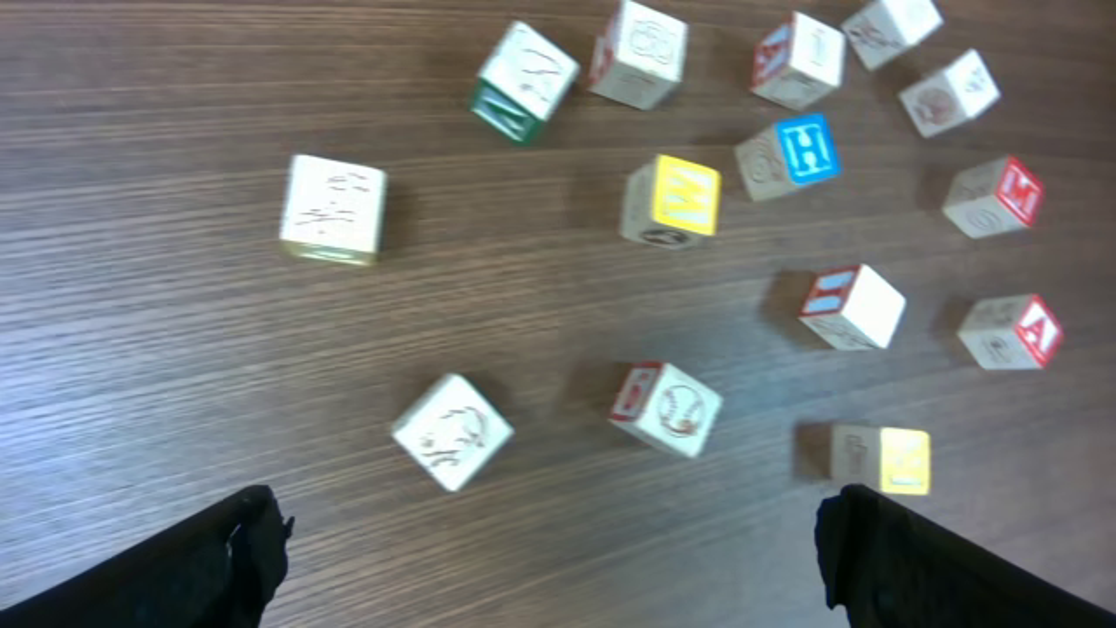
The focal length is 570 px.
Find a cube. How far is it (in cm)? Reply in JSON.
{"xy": [1010, 332], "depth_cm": 29.7}
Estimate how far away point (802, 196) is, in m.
0.298
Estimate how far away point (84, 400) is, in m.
0.190
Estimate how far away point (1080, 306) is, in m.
0.363
